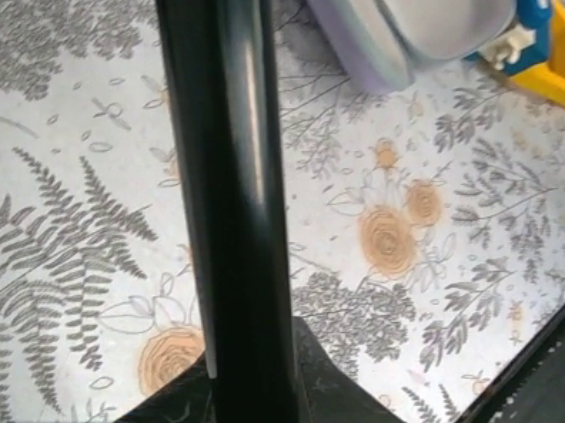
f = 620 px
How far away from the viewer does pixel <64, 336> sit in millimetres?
249 mm
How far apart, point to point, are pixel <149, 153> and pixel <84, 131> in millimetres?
31 mm
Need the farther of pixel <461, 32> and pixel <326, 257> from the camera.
pixel <461, 32>
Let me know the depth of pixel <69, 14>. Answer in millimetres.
292 mm
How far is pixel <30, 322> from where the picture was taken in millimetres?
244 mm
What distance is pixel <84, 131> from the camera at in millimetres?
279 mm
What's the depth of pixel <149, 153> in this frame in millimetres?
293 mm
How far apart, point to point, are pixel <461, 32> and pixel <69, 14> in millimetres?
245 mm
